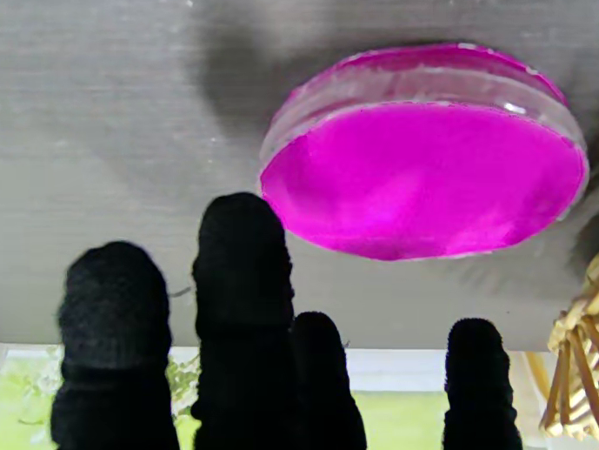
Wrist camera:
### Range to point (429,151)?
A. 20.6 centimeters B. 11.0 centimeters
B.

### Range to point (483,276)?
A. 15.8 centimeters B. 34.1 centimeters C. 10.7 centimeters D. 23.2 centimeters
D.

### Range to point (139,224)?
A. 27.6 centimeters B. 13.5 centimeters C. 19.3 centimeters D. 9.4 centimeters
C.

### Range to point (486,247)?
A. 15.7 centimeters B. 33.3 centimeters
A.

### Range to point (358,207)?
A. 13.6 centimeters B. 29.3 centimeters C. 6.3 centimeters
A.

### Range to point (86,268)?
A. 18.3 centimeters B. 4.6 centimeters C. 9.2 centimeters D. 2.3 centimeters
C.

